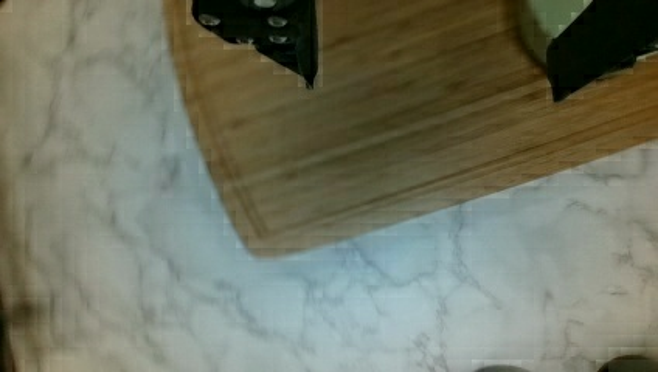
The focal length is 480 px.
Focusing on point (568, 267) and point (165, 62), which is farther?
point (165, 62)

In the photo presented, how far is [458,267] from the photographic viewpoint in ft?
1.318

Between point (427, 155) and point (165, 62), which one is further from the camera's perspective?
point (165, 62)

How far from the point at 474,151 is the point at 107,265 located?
1.104 feet

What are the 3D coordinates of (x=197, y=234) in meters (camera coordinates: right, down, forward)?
(-0.123, 0.048, 0.425)

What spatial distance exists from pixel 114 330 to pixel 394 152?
11.45 inches

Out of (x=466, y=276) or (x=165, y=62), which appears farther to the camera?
(x=165, y=62)

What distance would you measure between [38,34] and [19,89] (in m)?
0.056

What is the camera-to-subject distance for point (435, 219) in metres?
0.408

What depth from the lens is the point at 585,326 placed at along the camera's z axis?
388mm

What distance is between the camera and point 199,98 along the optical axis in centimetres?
42.5

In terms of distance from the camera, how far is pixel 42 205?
443 millimetres

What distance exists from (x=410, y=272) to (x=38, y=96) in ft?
1.262

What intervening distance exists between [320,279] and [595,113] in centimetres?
26.9

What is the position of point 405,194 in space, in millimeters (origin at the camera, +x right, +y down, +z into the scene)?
(58, 11, 401)

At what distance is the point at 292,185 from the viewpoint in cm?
40.9

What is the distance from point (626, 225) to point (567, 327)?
98 mm

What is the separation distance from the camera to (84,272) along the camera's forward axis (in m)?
0.431

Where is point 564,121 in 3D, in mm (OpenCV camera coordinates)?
(190, -49, 400)

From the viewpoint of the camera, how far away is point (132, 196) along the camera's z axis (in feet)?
1.429

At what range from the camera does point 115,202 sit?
17.18 inches
